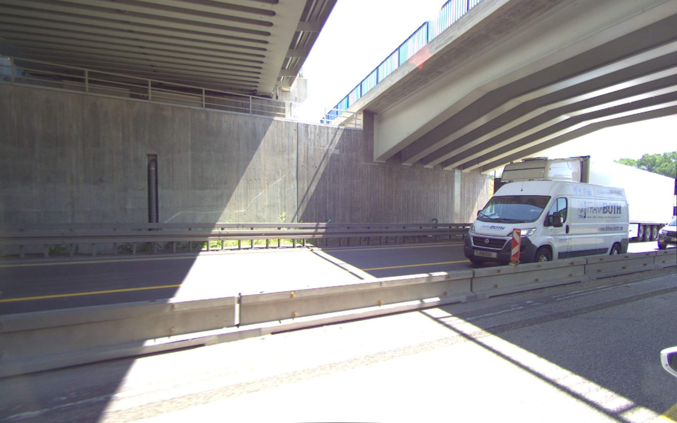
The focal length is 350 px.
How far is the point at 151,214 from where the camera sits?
15.0m

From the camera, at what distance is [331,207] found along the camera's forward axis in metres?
19.6

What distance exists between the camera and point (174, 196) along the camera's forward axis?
15386mm

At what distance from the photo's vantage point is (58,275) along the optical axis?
6835 millimetres

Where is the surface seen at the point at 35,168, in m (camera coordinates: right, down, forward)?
(-11.35, -1.62, 12.89)

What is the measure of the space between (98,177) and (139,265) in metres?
7.85

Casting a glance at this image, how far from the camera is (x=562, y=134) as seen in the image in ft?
65.5

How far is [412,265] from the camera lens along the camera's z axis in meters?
9.05

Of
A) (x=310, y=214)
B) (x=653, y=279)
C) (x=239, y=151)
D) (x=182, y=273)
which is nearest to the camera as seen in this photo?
(x=182, y=273)

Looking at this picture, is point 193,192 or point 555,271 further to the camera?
point 193,192

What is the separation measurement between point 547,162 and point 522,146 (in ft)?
28.6

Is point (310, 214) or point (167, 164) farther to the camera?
point (310, 214)

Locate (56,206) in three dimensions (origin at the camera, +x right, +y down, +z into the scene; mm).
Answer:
(-10854, -287, 13250)

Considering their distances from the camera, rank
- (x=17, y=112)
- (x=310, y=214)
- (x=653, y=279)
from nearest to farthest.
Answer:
(x=653, y=279), (x=17, y=112), (x=310, y=214)

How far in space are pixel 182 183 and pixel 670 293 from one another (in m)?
16.3

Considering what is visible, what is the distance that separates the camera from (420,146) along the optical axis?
2041cm

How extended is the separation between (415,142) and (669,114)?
11.4m

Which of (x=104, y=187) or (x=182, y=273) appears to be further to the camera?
(x=104, y=187)

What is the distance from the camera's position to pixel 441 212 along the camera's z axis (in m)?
24.4

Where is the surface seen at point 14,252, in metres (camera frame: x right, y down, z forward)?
(-4.02, 0.45, 4.27)

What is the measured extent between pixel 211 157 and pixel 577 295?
582 inches

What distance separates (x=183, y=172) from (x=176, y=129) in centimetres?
182

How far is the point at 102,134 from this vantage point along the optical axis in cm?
1388
